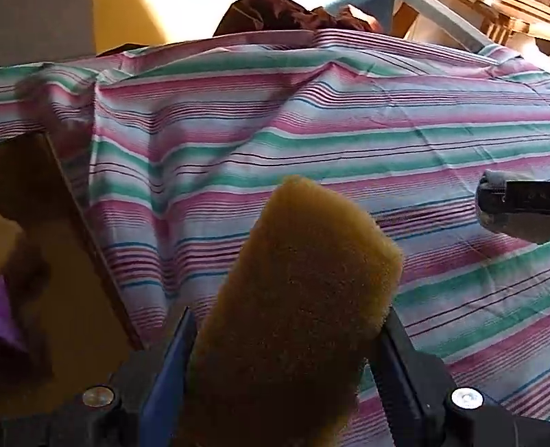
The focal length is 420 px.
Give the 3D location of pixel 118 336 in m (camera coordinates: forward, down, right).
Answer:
(0.239, 0.069, -0.095)

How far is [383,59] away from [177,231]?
36.5 centimetres

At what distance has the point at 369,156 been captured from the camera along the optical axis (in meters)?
0.394

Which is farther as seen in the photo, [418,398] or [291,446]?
[291,446]

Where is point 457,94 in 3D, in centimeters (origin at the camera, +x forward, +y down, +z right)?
(52.2, -17.6, 25.2)

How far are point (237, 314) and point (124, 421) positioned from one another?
41 mm

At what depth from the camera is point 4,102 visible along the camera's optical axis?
0.385 m

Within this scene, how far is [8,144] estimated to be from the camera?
266 mm

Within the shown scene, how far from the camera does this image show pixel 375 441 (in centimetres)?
21.1

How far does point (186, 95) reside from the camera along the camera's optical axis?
0.418 metres

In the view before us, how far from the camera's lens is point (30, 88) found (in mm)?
394

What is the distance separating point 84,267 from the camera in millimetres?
267

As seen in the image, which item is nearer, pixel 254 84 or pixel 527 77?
pixel 254 84

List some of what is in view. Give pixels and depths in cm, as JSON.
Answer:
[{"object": "striped sheet", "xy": [351, 163], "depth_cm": 38.3}]

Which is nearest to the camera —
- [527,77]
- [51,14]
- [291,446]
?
[291,446]

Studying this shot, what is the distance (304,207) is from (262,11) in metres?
0.652

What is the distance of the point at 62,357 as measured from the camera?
0.223 m

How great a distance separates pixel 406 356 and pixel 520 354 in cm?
23.8
